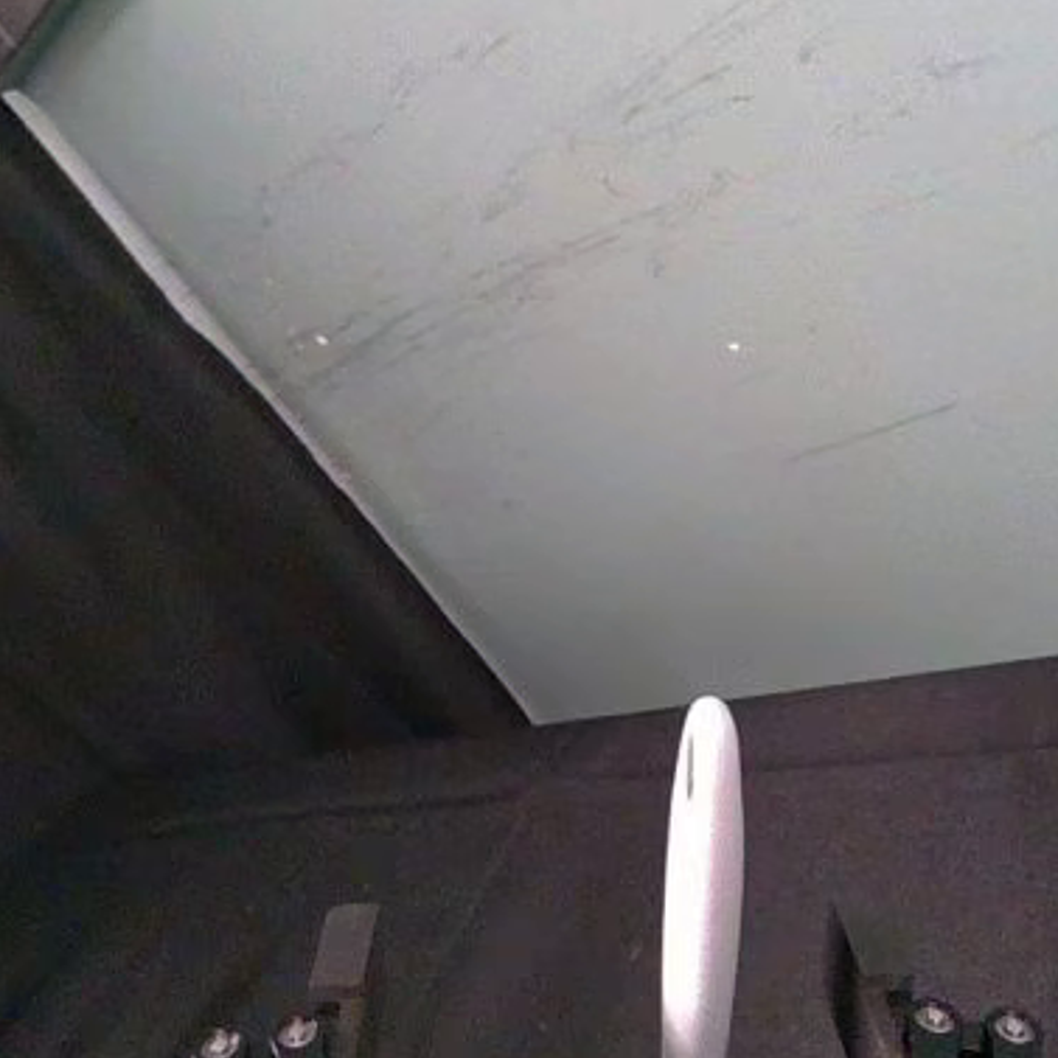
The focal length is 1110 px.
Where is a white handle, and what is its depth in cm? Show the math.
Location: (702, 910)
Edge pixels: (663, 927), (739, 931)
Apparent size = sqrt((739 - 663)**2 + (931 - 927)**2) = 76 px
Actual size ~ 1.1 cm
Depth = focal length * actual size / apparent size = 1110 * 1.1 / 76 = 16.1 cm
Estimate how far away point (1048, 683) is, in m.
0.37
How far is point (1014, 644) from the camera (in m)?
0.79
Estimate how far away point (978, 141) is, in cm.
58.9
